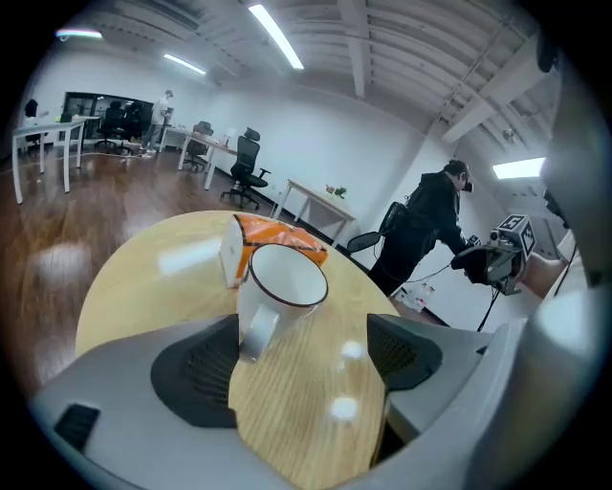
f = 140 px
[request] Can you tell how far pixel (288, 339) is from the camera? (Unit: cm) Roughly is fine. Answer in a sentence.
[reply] The camera is 15 centimetres from pixel (288, 339).
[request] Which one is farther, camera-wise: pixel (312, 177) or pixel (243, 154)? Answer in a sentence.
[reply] Pixel (312, 177) is further.
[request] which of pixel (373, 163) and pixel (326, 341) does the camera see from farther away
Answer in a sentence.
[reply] I think pixel (373, 163).
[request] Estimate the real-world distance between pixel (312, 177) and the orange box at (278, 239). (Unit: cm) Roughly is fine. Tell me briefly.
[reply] ~269 centimetres
